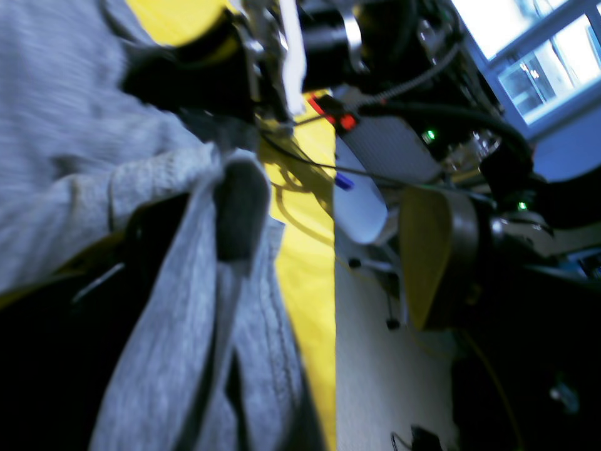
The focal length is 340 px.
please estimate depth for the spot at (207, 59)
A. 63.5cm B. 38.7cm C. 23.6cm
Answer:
C.
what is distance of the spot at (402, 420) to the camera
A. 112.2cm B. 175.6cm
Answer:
B.
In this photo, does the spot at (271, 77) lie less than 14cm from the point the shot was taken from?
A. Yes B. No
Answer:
B.
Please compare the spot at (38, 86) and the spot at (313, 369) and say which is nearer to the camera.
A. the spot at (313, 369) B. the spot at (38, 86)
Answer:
B.
